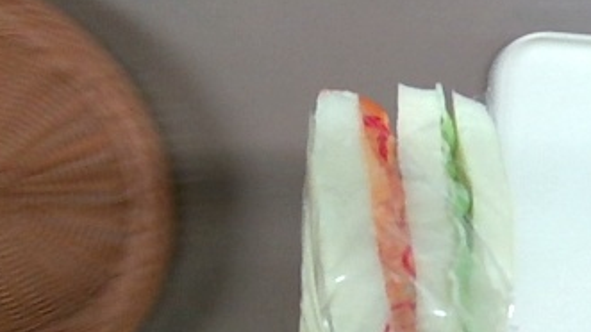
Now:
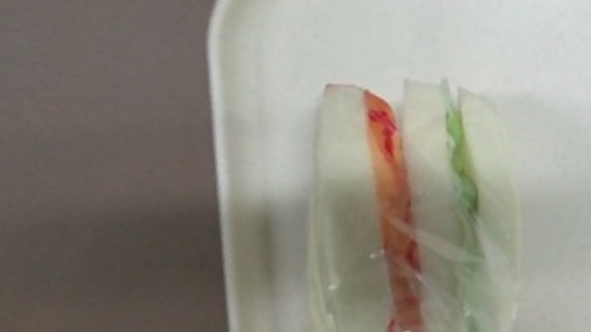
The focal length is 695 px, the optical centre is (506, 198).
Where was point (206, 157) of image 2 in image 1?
hidden
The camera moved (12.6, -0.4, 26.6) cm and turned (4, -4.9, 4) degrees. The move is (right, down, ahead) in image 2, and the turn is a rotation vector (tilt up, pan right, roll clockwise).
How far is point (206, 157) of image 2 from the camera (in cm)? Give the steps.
In image 1: hidden, so can't triangulate
Depth by eye ≈ 23.4 cm
